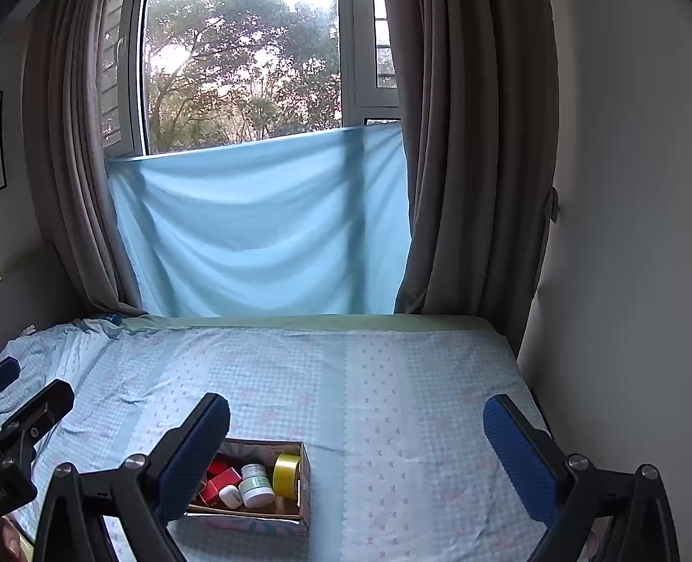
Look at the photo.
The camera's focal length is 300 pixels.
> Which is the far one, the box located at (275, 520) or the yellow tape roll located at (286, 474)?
yellow tape roll
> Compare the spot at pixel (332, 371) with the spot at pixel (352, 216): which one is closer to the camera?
spot at pixel (332, 371)
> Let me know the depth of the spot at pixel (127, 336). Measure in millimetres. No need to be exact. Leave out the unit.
964
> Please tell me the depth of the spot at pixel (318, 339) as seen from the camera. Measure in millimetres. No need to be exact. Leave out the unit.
924
